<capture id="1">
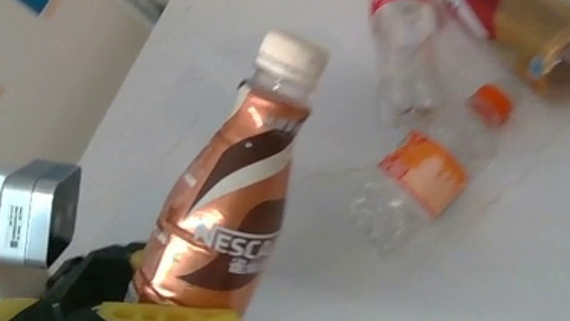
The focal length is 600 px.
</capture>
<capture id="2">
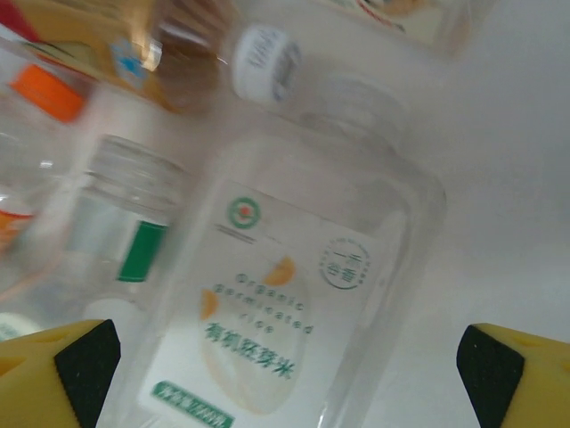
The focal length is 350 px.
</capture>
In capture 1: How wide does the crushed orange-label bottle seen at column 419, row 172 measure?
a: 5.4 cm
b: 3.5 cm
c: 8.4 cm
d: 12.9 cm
a
